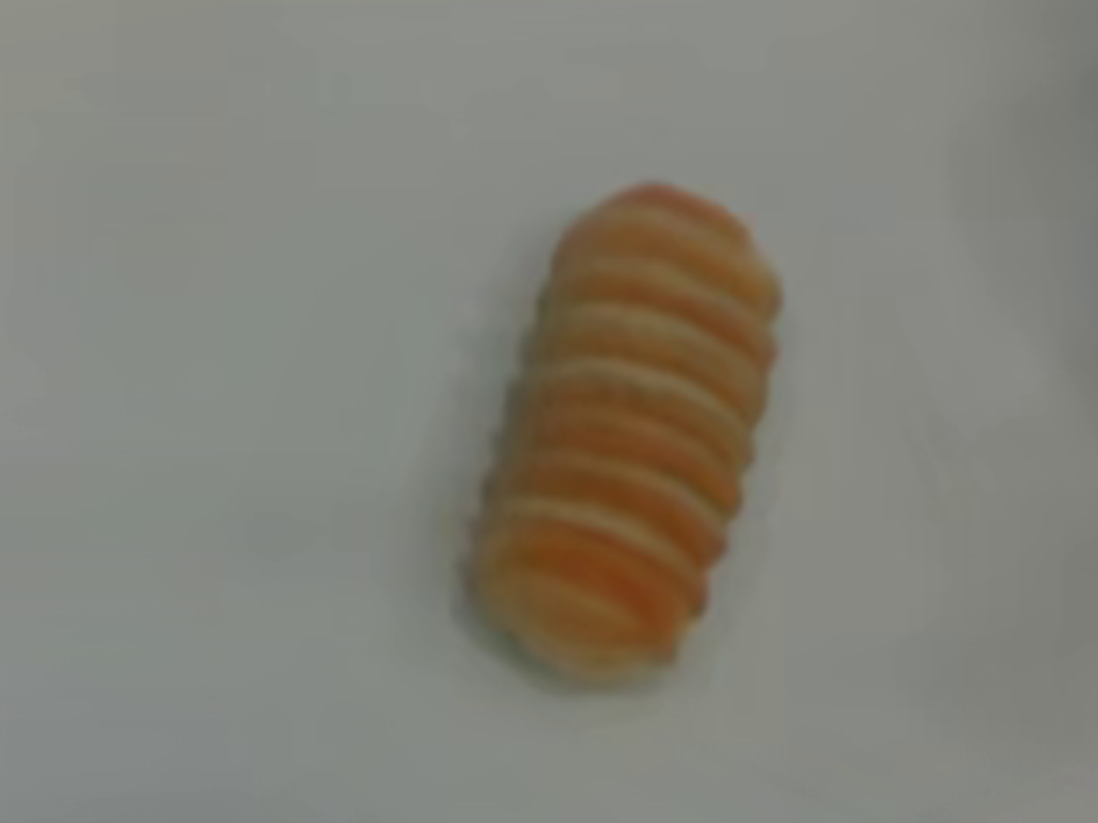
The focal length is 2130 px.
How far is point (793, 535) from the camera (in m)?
0.566
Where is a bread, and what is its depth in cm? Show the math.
Pixel: (629, 427)
Opposite edges: (505, 402), (747, 469)
Span in pixels = √((747 - 505)² + (469 - 402)²) = 251 px
Actual span ≈ 6.4 cm
Depth = focal length × actual span / span in pixels = 2130 × 6.4 / 251 = 54.3 cm
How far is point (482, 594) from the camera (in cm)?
52.6
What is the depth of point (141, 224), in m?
0.589
